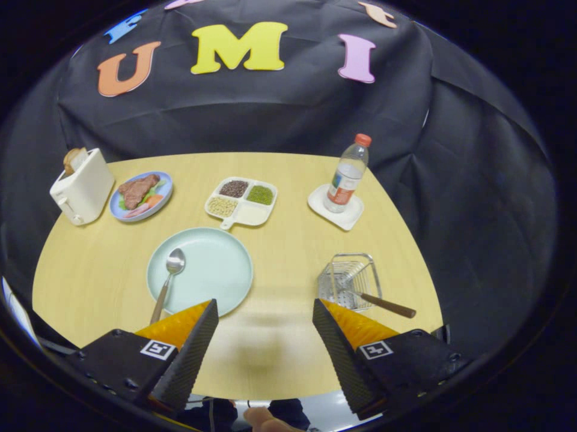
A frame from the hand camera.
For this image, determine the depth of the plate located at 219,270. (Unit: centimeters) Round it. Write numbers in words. Thirty-three centimetres.
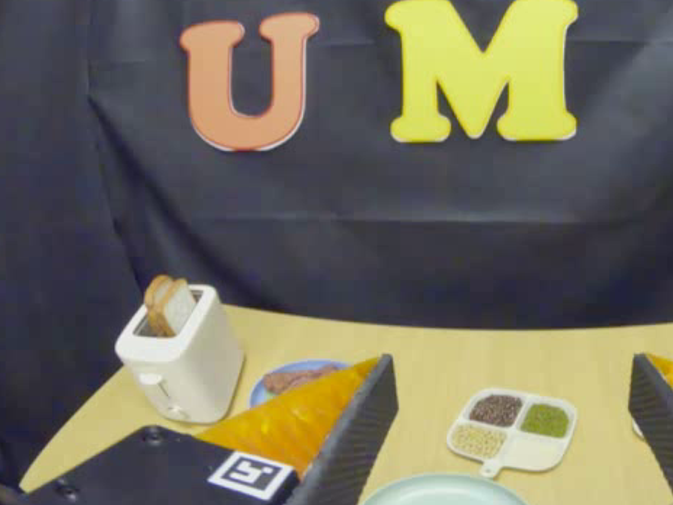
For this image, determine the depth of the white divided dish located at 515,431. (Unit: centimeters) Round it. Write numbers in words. Fifty-six centimetres.
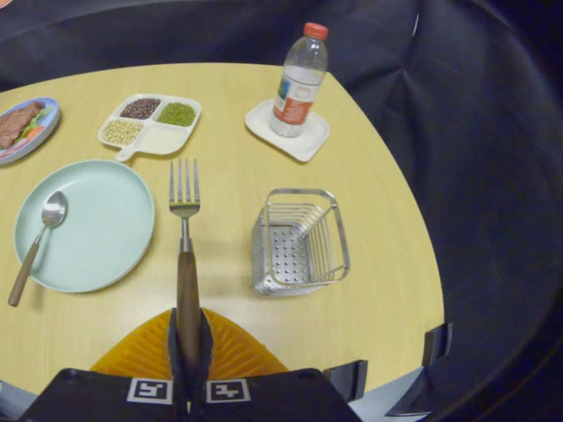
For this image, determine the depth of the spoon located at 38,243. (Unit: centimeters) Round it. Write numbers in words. Twenty-one centimetres.
